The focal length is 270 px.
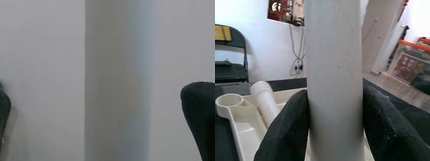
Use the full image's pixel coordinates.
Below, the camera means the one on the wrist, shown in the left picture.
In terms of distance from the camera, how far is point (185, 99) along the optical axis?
3.95 inches

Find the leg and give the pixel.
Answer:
(118, 70)

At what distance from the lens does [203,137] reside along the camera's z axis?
0.089 meters

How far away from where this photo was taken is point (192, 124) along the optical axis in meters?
0.096

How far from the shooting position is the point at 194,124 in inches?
3.69

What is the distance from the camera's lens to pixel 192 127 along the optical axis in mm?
96

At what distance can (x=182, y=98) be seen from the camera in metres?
0.104

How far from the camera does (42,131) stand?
2.890ft

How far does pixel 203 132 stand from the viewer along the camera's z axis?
8.8 cm
